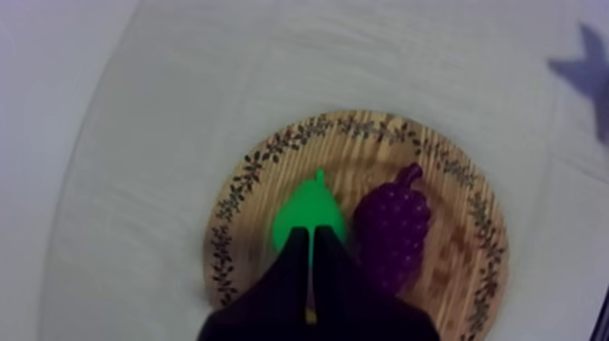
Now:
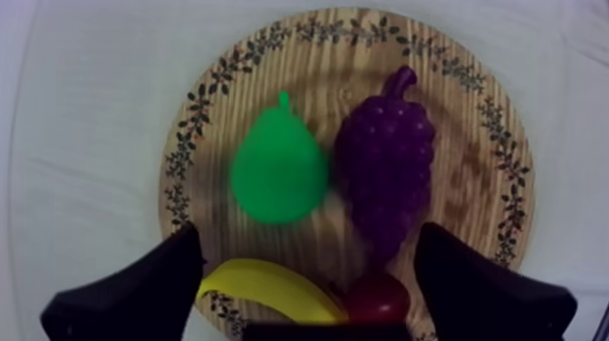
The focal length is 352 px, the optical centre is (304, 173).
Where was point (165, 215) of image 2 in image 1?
[209, 248]
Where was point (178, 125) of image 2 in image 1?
[233, 179]
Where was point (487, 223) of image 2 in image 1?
[466, 290]
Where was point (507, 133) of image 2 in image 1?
[488, 221]
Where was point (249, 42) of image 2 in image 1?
[300, 126]
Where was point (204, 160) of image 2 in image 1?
[249, 211]
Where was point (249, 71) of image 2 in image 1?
[296, 148]
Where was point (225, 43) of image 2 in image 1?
[280, 123]
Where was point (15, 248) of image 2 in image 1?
[54, 247]
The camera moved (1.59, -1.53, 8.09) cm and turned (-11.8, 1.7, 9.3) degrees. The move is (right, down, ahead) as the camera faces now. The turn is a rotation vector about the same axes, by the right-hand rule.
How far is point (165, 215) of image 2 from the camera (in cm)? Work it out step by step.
In image 1: (209, 248)
Lens distortion: too large to triangulate
Estimated depth: about 28.5 cm
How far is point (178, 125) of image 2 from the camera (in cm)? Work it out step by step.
In image 1: (233, 179)
Lens distortion: too large to triangulate
Estimated depth: about 27.7 cm
